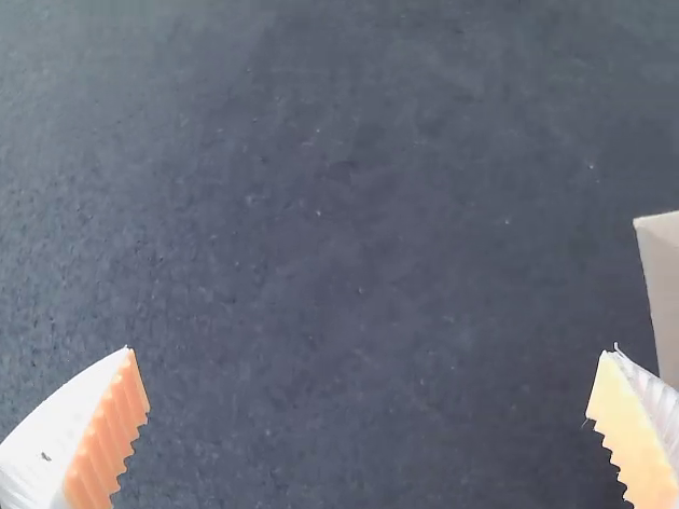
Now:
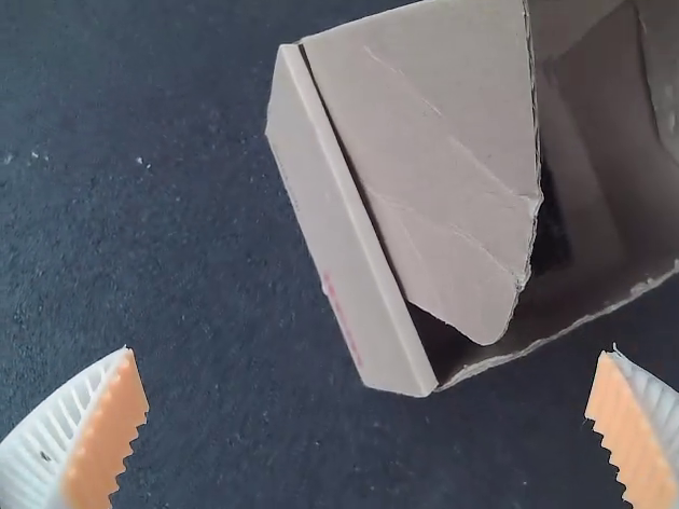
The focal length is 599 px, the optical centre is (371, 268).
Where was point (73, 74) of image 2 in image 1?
[401, 444]
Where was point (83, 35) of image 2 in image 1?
[410, 395]
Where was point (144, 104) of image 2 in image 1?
[480, 494]
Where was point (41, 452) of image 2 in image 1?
on the gripper
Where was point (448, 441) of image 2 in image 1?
out of view
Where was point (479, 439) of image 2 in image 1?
out of view
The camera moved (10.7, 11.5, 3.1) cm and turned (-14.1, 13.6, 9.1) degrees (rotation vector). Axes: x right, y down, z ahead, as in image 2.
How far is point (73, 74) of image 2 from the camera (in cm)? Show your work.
Match in image 1: (401, 444)
Lens distortion: too large to triangulate
Depth by eye ≈ 25.1 cm
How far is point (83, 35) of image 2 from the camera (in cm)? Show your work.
Match in image 1: (410, 395)
Lens distortion: too large to triangulate
Depth by eye ≈ 25.5 cm
